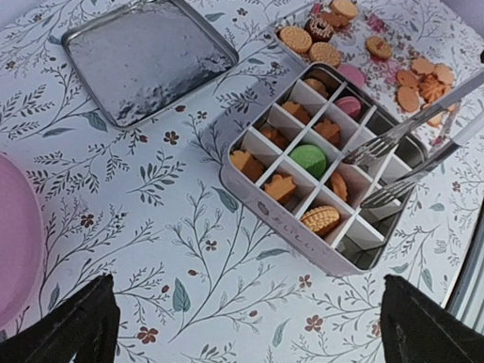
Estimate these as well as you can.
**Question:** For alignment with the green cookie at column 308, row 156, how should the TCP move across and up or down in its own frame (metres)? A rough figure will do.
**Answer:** Move the gripper 0.06 m to the right and 0.07 m down.

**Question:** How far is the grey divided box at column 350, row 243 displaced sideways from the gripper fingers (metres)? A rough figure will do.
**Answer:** Looks like 0.11 m to the right.

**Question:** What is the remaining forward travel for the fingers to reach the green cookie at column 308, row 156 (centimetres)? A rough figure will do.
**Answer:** 22 cm or so.

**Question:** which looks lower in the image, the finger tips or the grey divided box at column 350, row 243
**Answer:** The finger tips are lower in the image.

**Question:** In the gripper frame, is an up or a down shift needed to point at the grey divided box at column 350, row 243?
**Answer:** It's down.

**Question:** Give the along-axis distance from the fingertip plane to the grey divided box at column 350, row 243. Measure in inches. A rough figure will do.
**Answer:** Around 7 in to go.

